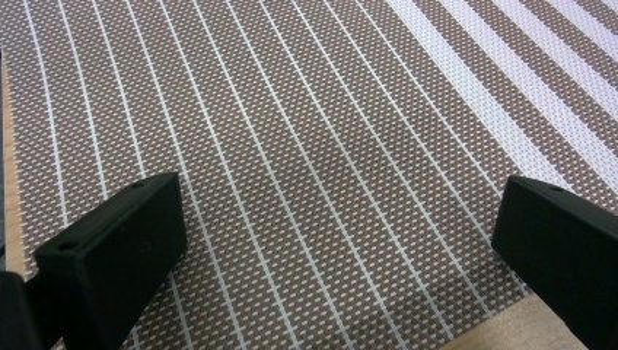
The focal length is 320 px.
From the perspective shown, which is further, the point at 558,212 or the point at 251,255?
the point at 251,255

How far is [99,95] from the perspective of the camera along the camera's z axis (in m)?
0.118

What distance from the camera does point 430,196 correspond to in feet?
0.337

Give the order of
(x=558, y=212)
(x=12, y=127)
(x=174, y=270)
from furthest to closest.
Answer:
(x=12, y=127) → (x=174, y=270) → (x=558, y=212)

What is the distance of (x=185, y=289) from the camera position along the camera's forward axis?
0.090 metres

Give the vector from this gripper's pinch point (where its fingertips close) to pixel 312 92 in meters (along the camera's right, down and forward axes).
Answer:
(-0.008, -0.039, 0.006)

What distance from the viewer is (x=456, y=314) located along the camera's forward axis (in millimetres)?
88

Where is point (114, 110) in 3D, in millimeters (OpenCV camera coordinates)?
(-72, -24, 116)

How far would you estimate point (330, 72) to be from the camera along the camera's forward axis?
12.4 centimetres

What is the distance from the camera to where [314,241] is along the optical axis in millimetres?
97

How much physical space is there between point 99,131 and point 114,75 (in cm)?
2.6

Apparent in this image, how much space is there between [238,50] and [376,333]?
11.3 centimetres

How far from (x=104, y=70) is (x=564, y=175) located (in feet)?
0.567

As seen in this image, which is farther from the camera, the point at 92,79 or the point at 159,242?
the point at 92,79

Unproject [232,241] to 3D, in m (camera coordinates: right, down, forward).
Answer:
(-0.023, 0.020, 0.096)

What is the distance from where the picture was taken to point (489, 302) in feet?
0.293

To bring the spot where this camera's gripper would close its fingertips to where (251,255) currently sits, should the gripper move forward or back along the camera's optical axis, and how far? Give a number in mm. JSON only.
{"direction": "back", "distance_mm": 19}

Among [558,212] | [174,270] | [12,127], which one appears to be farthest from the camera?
[12,127]

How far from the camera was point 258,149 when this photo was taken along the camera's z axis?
4.30 inches

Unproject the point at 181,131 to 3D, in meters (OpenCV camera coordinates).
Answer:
(-0.045, -0.015, 0.112)

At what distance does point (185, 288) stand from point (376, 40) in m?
0.116

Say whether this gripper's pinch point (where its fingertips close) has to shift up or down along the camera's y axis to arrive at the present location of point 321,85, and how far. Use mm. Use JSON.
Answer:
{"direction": "up", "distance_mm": 42}

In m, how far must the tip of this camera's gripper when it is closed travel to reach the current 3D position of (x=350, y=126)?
0.026

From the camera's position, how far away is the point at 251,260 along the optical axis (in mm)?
94

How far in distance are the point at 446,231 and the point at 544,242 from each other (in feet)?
0.099

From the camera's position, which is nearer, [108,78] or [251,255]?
[251,255]

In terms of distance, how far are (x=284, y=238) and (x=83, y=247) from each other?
54mm
